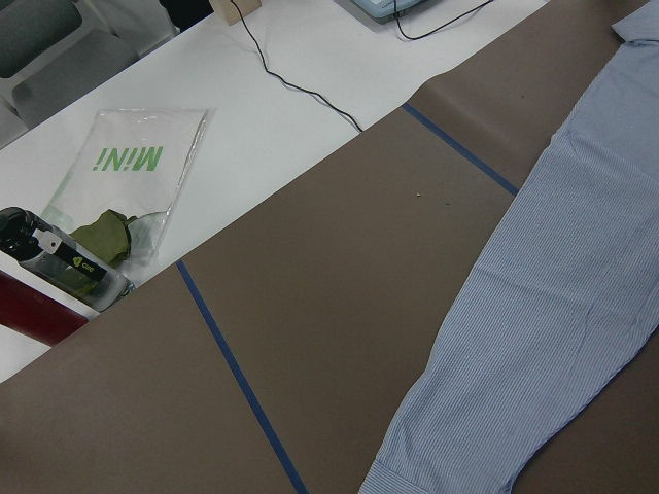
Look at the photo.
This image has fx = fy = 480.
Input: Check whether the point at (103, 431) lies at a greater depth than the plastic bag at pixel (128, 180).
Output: no
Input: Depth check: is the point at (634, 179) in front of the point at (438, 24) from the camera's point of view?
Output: yes
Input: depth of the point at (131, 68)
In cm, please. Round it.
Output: around 113 cm
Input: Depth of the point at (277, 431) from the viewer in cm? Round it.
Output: around 52 cm
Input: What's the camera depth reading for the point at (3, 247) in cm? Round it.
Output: around 61 cm
